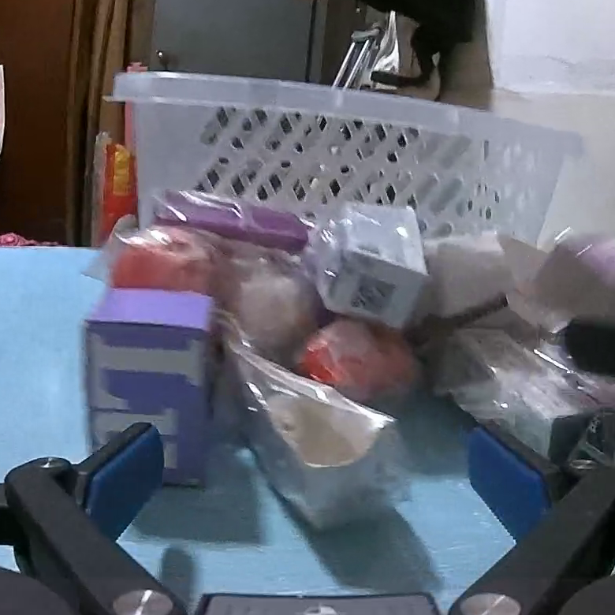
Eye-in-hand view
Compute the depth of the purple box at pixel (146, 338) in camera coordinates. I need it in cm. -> 16.4 centimeters
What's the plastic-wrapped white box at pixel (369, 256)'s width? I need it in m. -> 0.041 meters
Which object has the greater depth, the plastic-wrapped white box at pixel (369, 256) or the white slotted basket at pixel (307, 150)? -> the white slotted basket
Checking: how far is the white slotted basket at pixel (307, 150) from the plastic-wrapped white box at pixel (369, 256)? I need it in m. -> 0.100 meters
